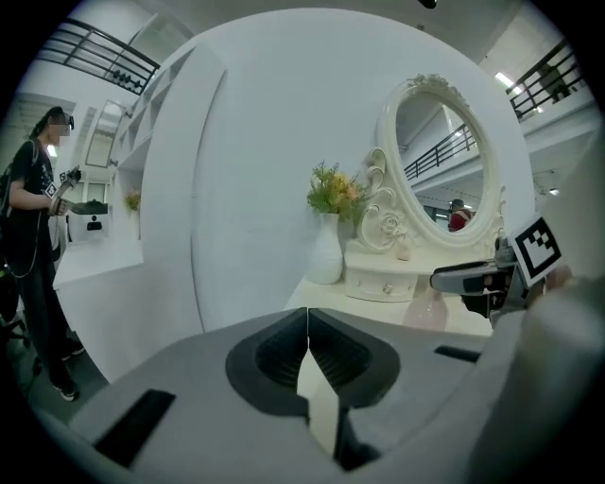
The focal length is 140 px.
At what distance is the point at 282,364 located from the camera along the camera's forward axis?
68 millimetres

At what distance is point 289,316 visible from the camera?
91mm

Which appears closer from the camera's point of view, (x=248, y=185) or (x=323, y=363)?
(x=323, y=363)

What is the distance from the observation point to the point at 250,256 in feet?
1.755

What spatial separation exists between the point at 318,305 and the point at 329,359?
217 millimetres

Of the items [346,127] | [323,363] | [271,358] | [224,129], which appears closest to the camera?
[271,358]

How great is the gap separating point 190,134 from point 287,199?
0.590 m

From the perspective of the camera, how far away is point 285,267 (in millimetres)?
509

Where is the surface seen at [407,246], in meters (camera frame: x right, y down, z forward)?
(0.282, 0.016, 0.339)

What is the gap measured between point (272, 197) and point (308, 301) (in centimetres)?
36.8

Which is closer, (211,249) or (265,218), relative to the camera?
(265,218)

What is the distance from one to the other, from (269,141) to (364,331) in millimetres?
612

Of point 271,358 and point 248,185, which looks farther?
point 248,185

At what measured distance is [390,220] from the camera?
1.194ft

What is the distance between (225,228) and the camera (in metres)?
0.547

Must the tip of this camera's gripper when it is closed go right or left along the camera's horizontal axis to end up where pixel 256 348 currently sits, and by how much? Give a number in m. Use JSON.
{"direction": "left", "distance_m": 0.030}

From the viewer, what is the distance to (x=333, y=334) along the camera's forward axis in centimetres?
7.5

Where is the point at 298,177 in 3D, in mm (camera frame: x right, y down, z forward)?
(-21, -218, 466)

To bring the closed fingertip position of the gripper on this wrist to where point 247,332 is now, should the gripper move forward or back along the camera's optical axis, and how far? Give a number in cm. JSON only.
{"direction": "back", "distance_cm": 4.2}

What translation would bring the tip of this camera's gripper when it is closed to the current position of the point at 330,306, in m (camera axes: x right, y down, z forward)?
(0.047, 0.087, 0.174)

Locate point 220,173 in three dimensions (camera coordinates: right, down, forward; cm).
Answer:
(-35.7, -28.7, 52.6)

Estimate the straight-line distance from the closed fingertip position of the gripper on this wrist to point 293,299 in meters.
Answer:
0.214

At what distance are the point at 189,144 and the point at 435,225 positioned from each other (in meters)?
1.016

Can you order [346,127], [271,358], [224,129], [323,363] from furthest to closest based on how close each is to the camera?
[224,129] > [346,127] > [323,363] > [271,358]

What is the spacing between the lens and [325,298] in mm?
319

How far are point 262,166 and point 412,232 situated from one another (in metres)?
0.557

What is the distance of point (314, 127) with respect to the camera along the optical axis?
43.4cm
